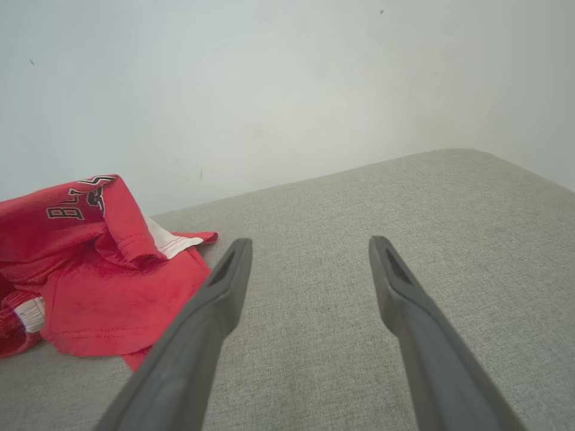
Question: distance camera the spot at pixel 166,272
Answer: 237 mm

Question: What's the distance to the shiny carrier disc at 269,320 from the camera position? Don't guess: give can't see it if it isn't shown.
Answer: can't see it

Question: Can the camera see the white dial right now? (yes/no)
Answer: no

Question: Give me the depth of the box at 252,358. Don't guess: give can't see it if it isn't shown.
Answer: can't see it

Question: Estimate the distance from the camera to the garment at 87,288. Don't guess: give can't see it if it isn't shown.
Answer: 233 mm

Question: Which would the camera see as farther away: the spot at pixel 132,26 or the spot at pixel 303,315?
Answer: the spot at pixel 132,26

